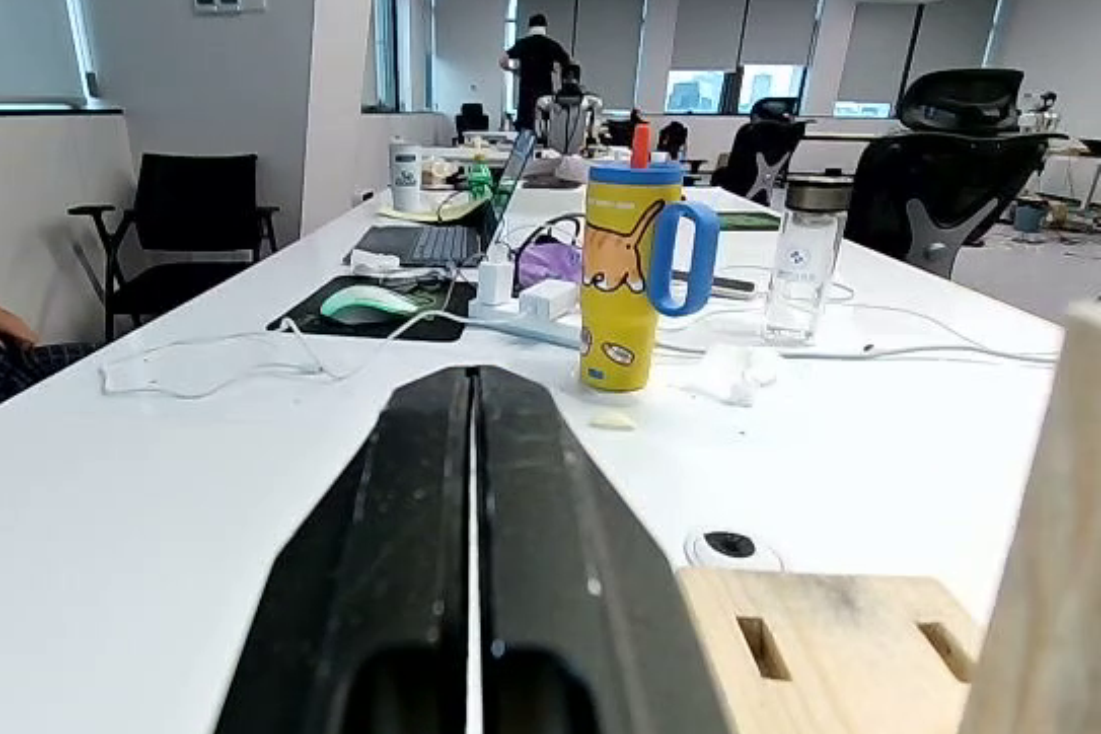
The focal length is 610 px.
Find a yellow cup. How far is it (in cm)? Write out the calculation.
Location: (635, 205)
Endpoints: (642, 386), (655, 165)
Size in the image = √((655 - 642)² + (386 - 165)²) = 221 px
Real size ≈ 20.7 cm
Depth = focal length × real size / size in the image = 610 × 20.7 / 221 = 57.1 cm
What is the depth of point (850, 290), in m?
0.932
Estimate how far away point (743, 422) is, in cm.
53.8
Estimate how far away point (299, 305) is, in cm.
83.4
